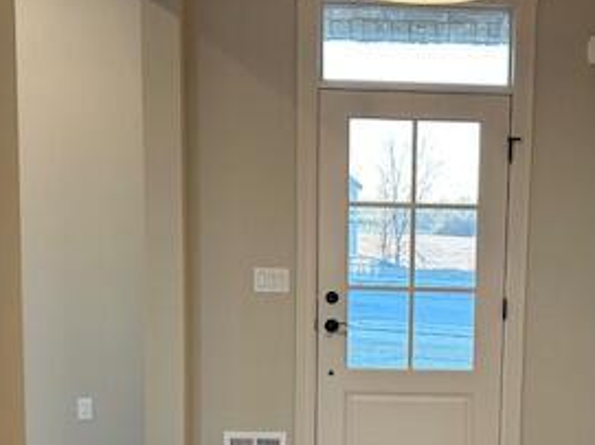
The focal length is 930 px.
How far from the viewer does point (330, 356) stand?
455 centimetres

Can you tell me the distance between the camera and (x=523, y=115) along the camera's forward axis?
4.46 m

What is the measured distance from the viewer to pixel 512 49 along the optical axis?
4.49 meters

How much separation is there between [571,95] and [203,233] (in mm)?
1906

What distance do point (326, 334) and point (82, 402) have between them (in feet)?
4.98

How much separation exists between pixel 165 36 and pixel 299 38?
24.1 inches

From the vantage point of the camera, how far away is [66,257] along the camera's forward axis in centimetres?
523

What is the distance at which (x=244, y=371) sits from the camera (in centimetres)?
458

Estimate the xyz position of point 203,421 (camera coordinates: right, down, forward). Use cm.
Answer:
(-46, 99, 460)

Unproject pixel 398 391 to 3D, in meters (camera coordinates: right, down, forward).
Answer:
(0.50, 0.84, 4.54)

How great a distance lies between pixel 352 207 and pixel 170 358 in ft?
3.71

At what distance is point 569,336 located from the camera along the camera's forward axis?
446 cm

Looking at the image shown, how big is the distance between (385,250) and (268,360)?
31.0 inches

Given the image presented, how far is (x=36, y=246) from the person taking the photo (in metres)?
5.25

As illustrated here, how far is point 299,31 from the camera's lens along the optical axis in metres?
4.57

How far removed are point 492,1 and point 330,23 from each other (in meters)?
0.78

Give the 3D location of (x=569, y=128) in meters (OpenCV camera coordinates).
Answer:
(1.33, -0.46, 4.47)

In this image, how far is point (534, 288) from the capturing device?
14.7 feet
